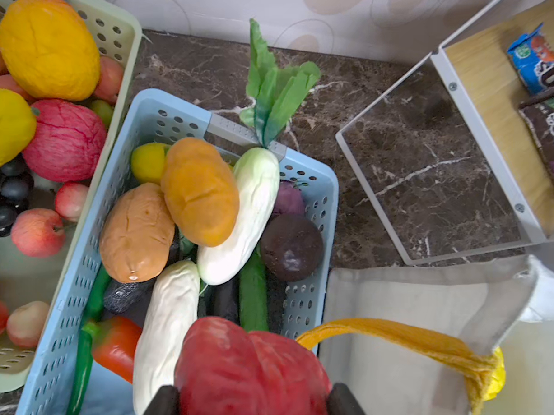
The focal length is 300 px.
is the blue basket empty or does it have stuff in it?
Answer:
it's full of toy vegetables.
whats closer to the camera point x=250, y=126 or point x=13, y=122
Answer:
point x=13, y=122
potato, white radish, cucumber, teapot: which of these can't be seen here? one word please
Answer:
teapot
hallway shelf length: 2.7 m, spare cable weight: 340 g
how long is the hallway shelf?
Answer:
the hallway shelf is 2.7 m long.
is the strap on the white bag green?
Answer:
no, it's yellow-orange
